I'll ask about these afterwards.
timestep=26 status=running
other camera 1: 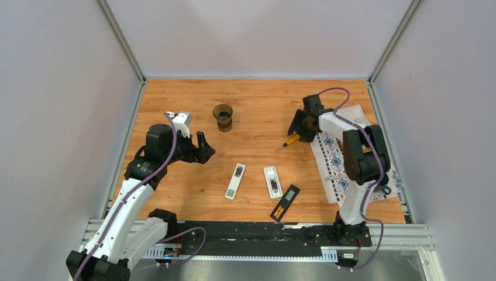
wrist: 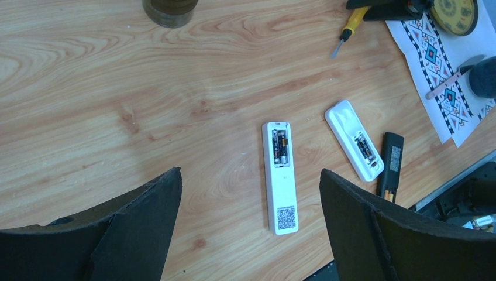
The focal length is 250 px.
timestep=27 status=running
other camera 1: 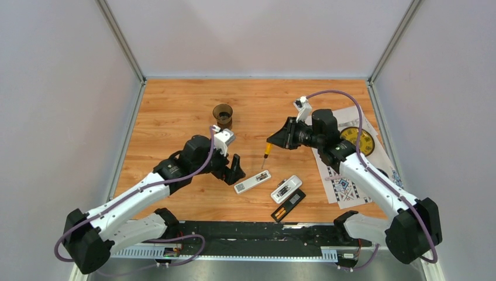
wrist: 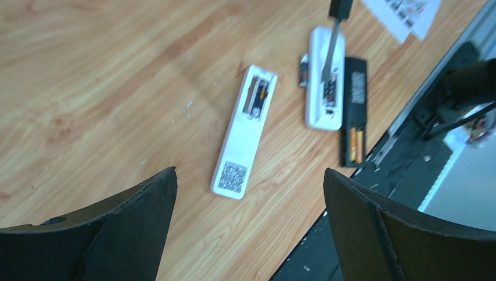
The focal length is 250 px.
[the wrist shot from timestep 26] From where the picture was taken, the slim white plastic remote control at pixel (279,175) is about 13.2 in away.
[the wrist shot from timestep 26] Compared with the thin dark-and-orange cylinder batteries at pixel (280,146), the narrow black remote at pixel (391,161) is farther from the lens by 3.0 in.
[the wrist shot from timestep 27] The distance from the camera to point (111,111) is 10.0 in.
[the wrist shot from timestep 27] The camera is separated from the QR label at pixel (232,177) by 10.6 in.
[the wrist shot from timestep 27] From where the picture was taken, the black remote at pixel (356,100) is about 13.3 in away.
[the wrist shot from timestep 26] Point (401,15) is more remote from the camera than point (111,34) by 3.9 in.
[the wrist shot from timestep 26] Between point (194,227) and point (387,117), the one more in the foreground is point (194,227).
